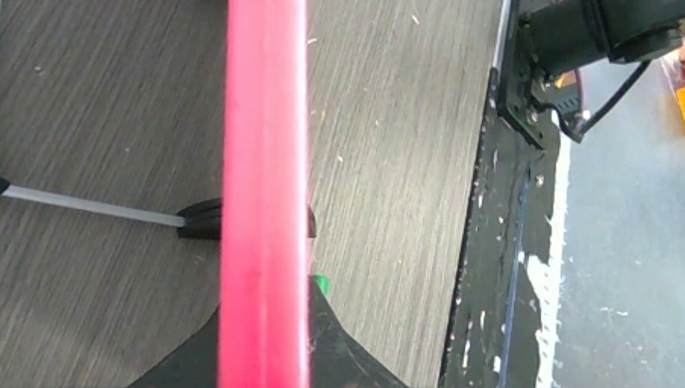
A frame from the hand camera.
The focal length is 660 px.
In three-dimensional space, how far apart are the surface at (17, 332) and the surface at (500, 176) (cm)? I get 39.9 cm.
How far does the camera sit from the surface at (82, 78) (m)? 0.293 m, roughly.
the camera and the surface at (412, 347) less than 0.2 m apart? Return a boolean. false
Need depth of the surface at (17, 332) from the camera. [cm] Depth: 24.7 cm.
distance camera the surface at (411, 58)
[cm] I'd estimate 49.3 cm.
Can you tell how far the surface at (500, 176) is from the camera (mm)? Roughly 546 mm from the viewpoint.
